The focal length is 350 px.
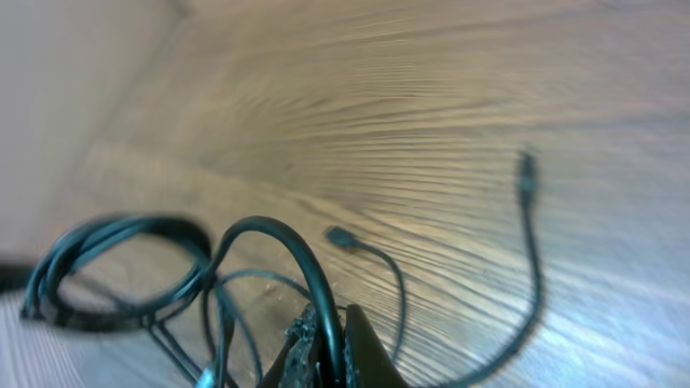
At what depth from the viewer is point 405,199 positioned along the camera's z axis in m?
0.286

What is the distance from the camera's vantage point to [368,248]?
0.933ft

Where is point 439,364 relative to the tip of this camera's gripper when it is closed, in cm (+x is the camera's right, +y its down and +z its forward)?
(6.1, 7.3, 12.3)

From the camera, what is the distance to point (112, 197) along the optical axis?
0.599m

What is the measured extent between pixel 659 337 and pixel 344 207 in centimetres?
22.0

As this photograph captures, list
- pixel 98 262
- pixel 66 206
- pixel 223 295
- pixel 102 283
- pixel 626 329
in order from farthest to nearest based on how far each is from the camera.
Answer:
pixel 66 206
pixel 98 262
pixel 102 283
pixel 223 295
pixel 626 329

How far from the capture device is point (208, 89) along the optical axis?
592mm

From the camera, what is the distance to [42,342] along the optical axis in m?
0.499

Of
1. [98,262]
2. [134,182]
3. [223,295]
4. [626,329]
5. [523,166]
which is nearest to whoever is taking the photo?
[626,329]

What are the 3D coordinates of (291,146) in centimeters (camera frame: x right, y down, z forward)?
(-5.7, -5.3, 39.9)

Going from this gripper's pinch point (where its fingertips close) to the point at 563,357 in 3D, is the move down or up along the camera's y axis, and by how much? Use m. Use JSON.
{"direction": "down", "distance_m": 0.055}

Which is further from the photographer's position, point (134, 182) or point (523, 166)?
point (134, 182)

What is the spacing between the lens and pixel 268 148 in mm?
421

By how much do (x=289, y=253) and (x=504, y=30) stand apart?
11.06 inches

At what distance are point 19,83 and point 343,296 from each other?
31.94 inches

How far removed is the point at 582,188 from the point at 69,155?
922 mm

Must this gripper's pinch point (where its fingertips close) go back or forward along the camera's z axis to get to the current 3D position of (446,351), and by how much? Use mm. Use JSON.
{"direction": "forward", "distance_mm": 124}

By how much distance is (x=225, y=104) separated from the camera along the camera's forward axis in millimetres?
535

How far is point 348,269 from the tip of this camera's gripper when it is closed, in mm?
192

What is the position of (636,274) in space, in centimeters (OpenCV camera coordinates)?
(15.9, 4.4, 18.7)

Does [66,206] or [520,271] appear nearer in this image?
[520,271]

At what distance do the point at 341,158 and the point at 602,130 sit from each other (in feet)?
0.686

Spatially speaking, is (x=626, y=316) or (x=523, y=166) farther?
(x=523, y=166)

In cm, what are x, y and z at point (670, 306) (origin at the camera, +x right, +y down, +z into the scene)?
(16.5, 5.8, 17.5)

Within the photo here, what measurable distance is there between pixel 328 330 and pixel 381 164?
0.251 meters

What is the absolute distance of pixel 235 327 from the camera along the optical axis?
0.320 m

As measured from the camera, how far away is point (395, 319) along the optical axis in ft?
0.807
